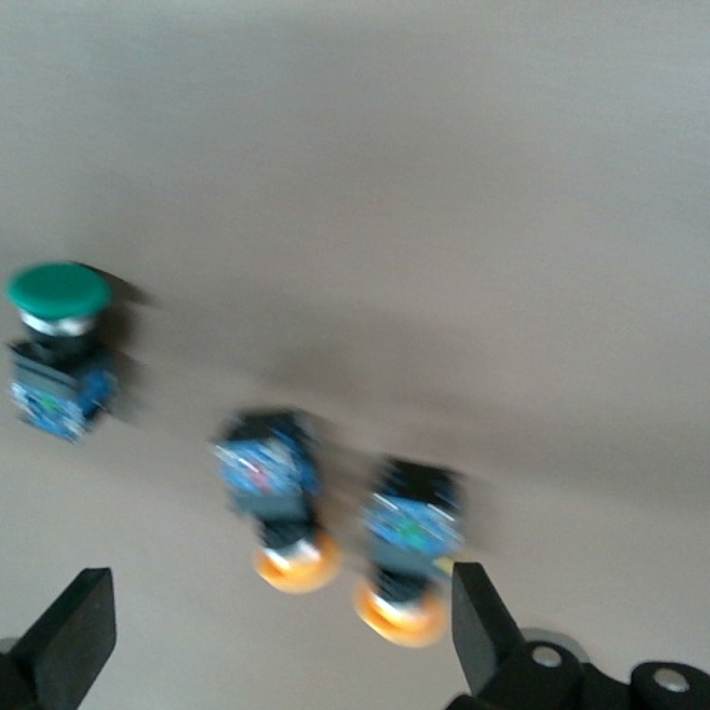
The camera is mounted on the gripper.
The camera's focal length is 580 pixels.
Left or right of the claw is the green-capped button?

left

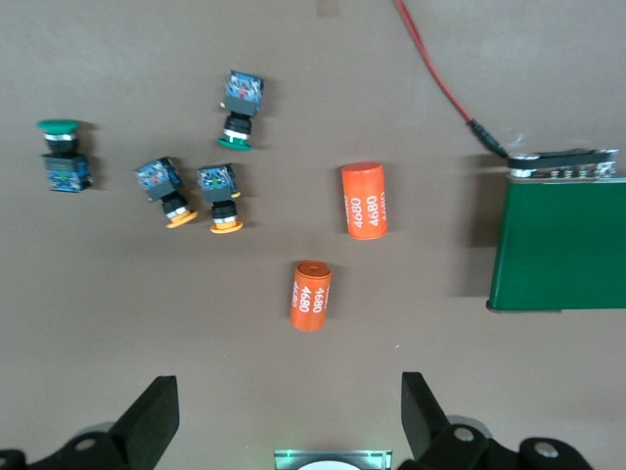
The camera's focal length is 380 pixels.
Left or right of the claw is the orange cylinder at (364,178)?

right

